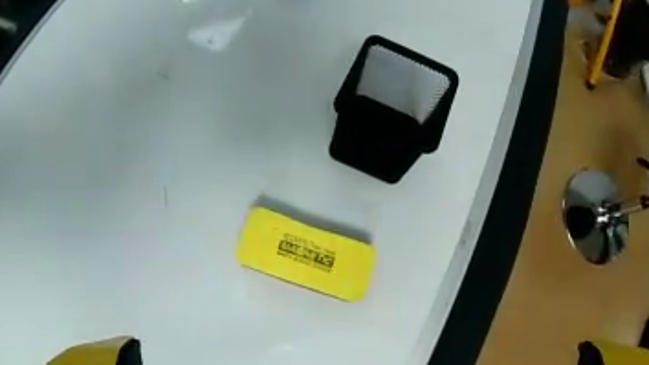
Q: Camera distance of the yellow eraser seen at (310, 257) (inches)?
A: Estimated at 11.9 inches.
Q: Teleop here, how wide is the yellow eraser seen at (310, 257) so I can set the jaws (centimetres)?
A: The yellow eraser seen at (310, 257): about 4.6 centimetres.
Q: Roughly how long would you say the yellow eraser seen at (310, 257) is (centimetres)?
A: Approximately 10.9 centimetres.
